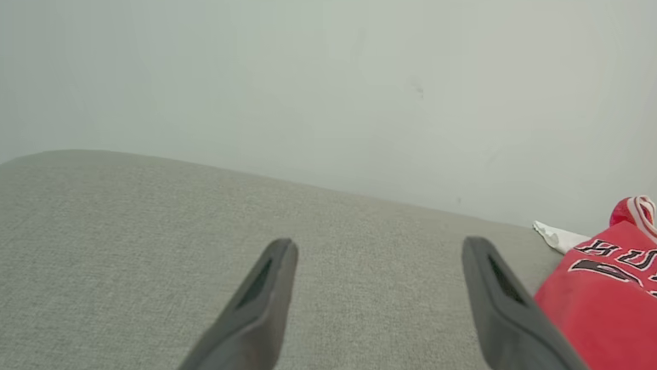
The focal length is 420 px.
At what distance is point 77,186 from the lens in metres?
0.367

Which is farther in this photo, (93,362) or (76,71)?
(76,71)

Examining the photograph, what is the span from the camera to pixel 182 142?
0.714m

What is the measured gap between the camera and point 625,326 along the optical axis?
231 mm

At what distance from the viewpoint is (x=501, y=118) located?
676 millimetres

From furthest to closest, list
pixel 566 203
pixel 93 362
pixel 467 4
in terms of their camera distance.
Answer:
pixel 566 203
pixel 467 4
pixel 93 362

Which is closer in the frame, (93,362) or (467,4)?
(93,362)

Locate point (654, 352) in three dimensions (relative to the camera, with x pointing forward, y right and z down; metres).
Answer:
(0.215, 0.182, 0.094)

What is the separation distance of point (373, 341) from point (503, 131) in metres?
0.545

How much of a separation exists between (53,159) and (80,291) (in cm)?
21.3

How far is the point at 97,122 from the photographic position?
0.704 metres

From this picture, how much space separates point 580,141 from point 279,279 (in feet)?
2.480

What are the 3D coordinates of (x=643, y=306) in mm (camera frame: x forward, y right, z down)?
(242, 196, 76)

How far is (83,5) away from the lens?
61.8cm

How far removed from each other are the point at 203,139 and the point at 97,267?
1.496ft

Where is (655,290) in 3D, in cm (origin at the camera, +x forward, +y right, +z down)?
(30.8, 26.0, 8.4)

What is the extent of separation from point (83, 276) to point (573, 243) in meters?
0.439

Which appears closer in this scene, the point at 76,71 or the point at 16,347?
the point at 16,347

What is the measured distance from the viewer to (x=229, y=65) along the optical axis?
0.651 metres

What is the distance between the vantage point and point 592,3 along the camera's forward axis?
58.9cm

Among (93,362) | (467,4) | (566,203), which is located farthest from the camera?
(566,203)

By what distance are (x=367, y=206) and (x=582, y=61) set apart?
1.546 ft

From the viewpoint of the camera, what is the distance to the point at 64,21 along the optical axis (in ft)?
2.065
